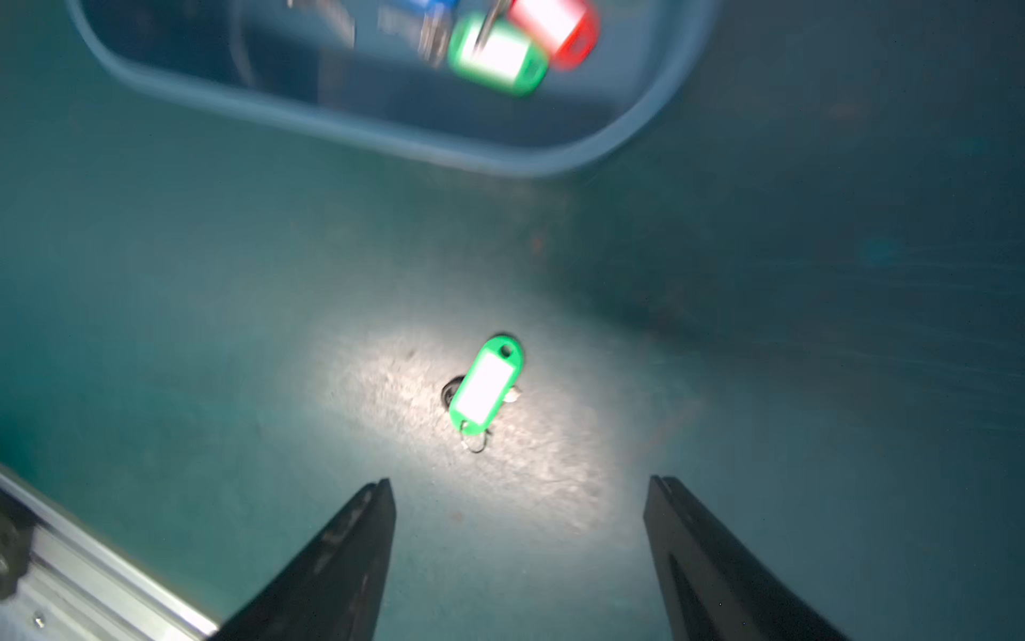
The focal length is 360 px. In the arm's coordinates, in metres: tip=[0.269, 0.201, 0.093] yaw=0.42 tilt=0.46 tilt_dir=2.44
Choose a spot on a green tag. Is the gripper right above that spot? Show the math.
Green tag: at (489, 381)
Where the gripper would land: (558, 407)
Gap right in the picture ≈ -0.034 m
Gap up in the picture ≈ 0.012 m
Picture right, in the arm's axes = (cos(yaw), sin(yaw)) = (cos(0.42), sin(0.42)) = (0.913, 0.408)
Picture up, in the arm's axes = (-sin(yaw), cos(yaw)) = (-0.408, 0.913)
Move = gap right * picture right + gap up * picture up = -0.034 * (0.913, 0.408) + 0.012 * (-0.408, 0.913) = (-0.036, -0.003) m
Goal = tip + move = (0.269, 0.201) + (-0.036, -0.003) = (0.233, 0.198) m
Distance to move = sqrt((-0.036)^2 + (-0.003)^2) = 0.036 m
Lined up (within 0.02 m)? 0.036 >= 0.02, so no
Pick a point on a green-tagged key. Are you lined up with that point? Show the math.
Green-tagged key: at (507, 63)
Where the gripper would land: (558, 407)
Gap right in the picture ≈ -0.025 m
Gap up in the picture ≈ 0.155 m
Picture right, in the arm's axes = (cos(yaw), sin(yaw)) = (cos(0.42), sin(0.42)) = (0.913, 0.408)
Picture up, in the arm's axes = (-sin(yaw), cos(yaw)) = (-0.408, 0.913)
Move = gap right * picture right + gap up * picture up = -0.025 * (0.913, 0.408) + 0.155 * (-0.408, 0.913) = (-0.086, 0.131) m
Goal = tip + move = (0.269, 0.201) + (-0.086, 0.131) = (0.183, 0.332) m
Distance to move = sqrt((-0.086)^2 + 0.131^2) = 0.157 m
Lined up (within 0.02 m)? 0.157 >= 0.02, so no
